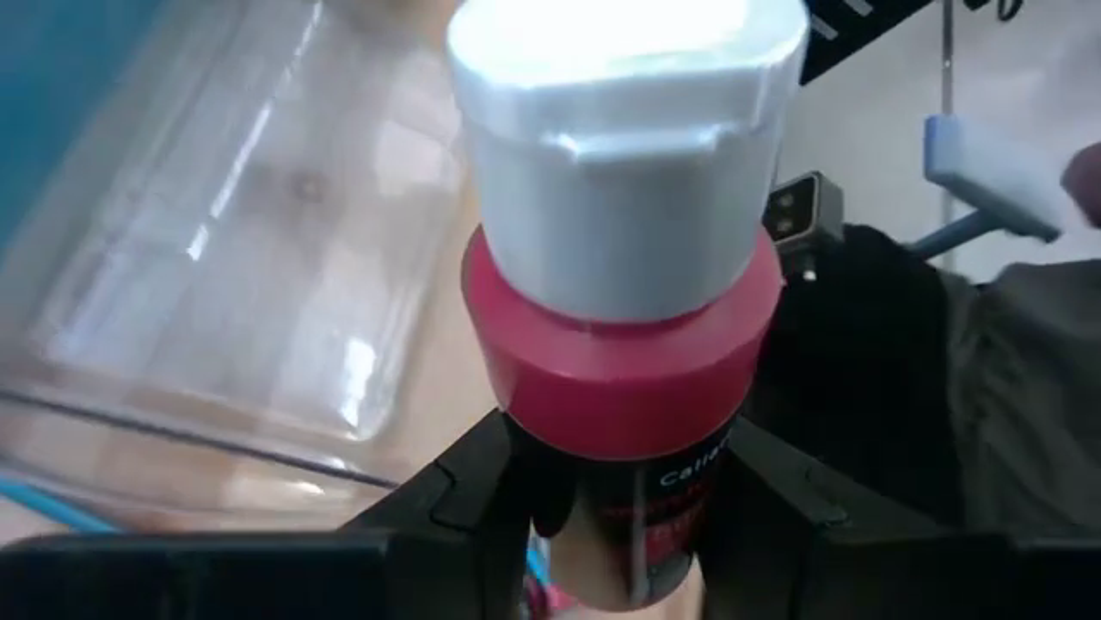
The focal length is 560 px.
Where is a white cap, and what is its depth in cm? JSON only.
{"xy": [625, 93], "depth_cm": 3.6}
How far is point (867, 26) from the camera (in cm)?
63.9
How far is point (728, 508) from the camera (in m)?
0.079
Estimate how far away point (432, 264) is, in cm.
26.7
